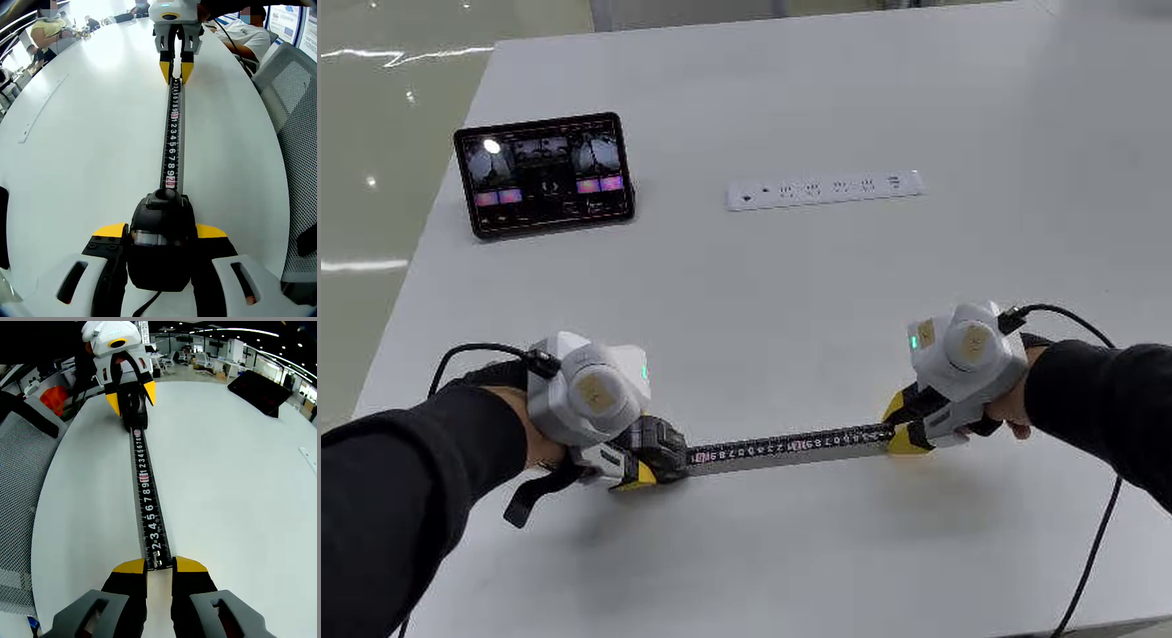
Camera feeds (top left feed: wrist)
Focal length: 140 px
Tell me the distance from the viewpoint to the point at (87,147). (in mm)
211 mm.
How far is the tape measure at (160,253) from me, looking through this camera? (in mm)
72 mm.
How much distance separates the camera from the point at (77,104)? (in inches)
10.7 in.
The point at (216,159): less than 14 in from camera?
Yes.
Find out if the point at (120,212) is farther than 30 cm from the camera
No.
